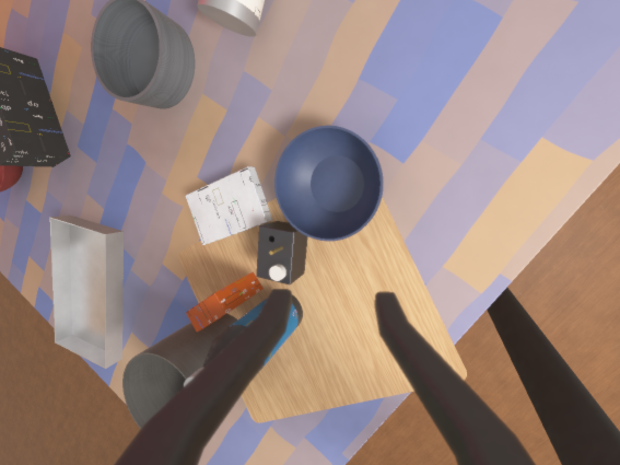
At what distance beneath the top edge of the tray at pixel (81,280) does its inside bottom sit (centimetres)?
About 2.7 centimetres
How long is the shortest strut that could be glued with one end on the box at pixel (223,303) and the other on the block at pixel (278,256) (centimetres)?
About 3.4 centimetres
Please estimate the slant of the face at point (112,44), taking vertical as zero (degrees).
About 2°
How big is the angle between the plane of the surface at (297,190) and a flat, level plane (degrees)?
About 45°
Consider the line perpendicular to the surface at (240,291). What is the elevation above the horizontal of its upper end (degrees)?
About 0°
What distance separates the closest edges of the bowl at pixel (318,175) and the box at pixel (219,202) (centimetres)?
About 4.4 centimetres
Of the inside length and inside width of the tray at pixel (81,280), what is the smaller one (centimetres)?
About 13.7 centimetres
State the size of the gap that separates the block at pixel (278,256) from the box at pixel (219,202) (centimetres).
About 0.6 centimetres
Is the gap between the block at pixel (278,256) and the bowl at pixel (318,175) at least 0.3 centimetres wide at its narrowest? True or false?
True
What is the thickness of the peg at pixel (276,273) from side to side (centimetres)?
About 1.8 centimetres
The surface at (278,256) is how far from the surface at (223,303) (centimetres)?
About 8.4 centimetres
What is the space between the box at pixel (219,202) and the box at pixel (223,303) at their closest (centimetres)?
About 5.9 centimetres
